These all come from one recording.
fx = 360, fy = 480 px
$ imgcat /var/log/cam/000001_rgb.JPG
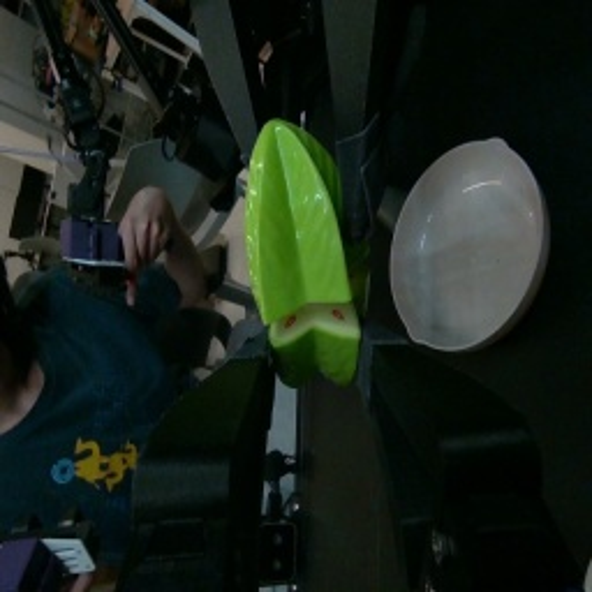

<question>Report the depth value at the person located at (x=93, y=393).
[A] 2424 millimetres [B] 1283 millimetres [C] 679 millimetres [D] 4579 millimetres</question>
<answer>C</answer>
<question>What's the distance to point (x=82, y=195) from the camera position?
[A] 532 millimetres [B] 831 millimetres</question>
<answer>A</answer>
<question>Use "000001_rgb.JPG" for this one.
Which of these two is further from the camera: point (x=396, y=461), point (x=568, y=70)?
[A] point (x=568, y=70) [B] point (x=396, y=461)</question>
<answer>A</answer>
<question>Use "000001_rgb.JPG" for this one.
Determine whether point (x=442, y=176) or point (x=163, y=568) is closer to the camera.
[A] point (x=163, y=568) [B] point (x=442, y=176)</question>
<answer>A</answer>
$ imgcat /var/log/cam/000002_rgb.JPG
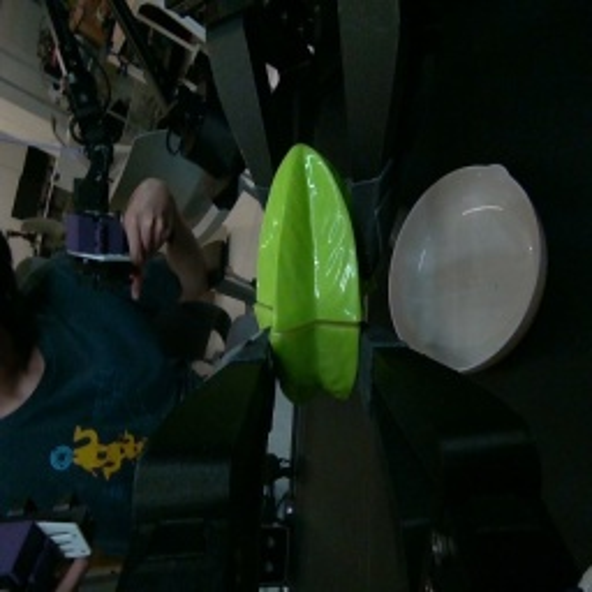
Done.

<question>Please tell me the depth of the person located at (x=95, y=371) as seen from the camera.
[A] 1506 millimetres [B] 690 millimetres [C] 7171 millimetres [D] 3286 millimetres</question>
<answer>B</answer>
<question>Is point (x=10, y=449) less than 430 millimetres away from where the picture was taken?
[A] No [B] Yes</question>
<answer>A</answer>
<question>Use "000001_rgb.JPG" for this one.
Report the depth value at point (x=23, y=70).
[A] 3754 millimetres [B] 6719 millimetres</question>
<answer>A</answer>
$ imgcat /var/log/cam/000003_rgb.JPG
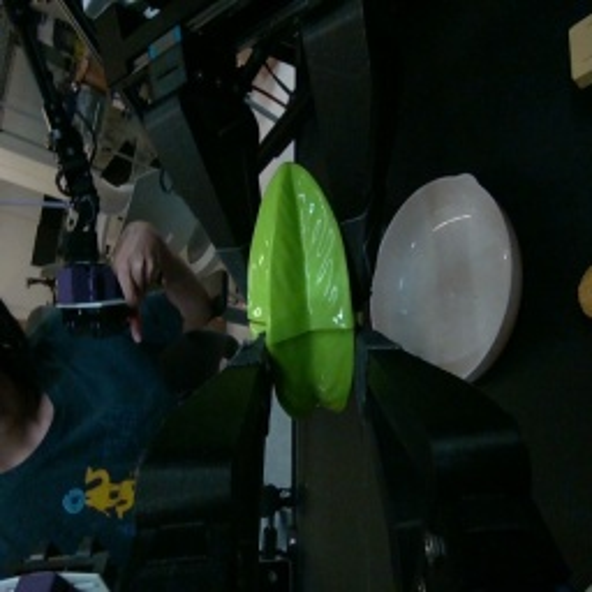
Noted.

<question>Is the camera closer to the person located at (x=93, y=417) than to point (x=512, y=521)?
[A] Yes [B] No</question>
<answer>B</answer>
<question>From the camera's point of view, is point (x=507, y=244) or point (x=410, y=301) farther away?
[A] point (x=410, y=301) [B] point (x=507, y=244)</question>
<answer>A</answer>
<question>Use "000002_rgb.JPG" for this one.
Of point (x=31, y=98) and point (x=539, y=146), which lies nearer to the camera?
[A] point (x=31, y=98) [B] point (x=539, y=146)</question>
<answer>B</answer>
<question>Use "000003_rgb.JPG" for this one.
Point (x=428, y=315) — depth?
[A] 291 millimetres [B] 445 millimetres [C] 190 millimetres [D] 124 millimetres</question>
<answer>A</answer>
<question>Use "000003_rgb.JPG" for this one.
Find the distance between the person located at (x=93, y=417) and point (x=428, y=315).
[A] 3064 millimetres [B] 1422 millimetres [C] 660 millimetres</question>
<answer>C</answer>
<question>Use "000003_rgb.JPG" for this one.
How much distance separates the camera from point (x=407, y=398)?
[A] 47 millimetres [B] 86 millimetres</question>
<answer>B</answer>
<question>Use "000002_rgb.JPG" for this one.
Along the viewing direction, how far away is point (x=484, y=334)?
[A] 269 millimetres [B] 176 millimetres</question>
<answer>A</answer>
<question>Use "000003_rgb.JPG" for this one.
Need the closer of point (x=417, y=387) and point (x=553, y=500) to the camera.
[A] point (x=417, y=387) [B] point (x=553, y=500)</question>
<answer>A</answer>
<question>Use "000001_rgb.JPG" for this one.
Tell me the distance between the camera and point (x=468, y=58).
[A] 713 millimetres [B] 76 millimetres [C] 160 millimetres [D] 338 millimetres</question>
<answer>D</answer>
